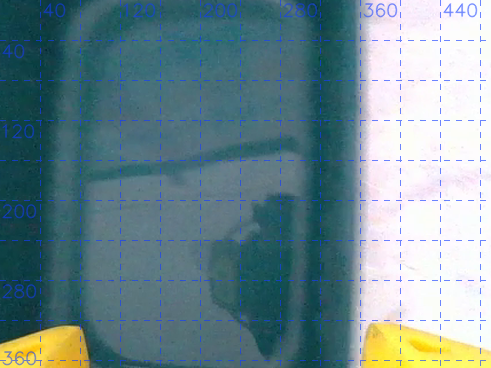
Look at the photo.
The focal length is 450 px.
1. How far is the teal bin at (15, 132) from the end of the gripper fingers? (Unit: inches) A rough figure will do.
7 inches
